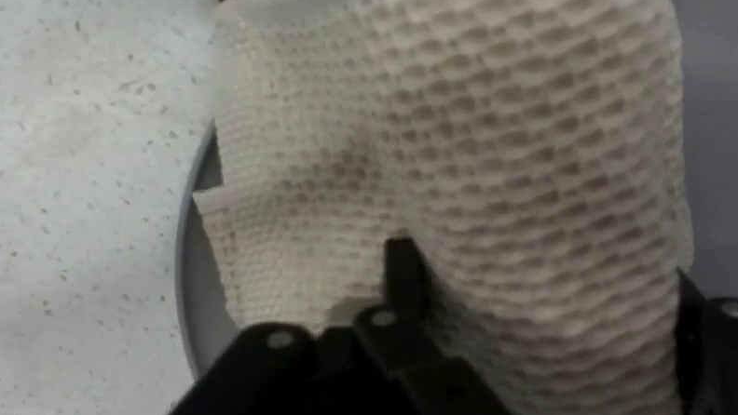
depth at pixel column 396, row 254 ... 0.152m.
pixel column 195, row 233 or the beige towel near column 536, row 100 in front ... The beige towel near column 536, row 100.
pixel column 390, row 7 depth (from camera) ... 0.131m.
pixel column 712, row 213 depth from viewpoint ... 0.193m.
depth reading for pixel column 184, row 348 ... 0.266m.
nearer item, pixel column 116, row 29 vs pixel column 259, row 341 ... Pixel column 259, row 341.
